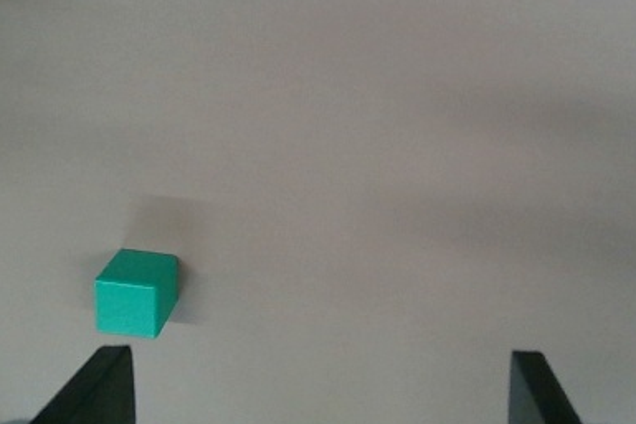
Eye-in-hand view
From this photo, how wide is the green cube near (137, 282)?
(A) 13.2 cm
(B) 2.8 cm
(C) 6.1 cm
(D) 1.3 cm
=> C
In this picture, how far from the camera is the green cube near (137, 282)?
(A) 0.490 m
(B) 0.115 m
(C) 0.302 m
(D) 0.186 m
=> A
